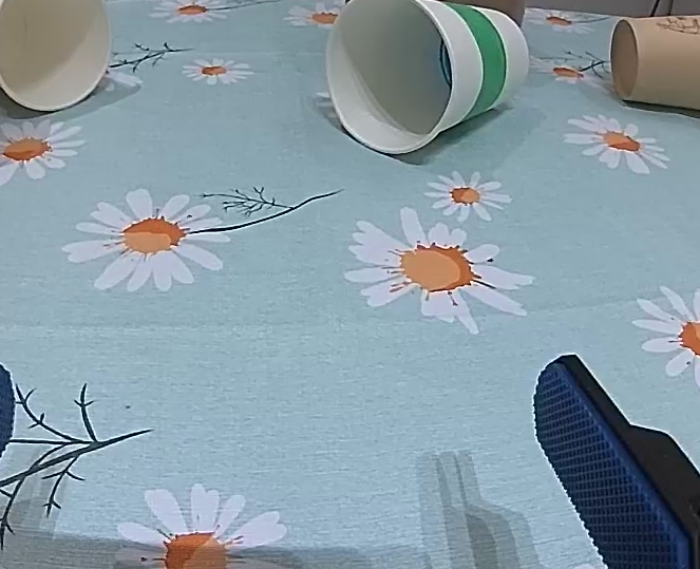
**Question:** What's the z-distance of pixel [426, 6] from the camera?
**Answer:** 252 millimeters.

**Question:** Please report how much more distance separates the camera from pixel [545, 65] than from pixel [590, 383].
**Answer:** 304 millimeters.

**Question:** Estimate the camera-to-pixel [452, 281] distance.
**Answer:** 230 millimeters.

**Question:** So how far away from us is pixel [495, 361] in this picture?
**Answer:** 200 millimeters.

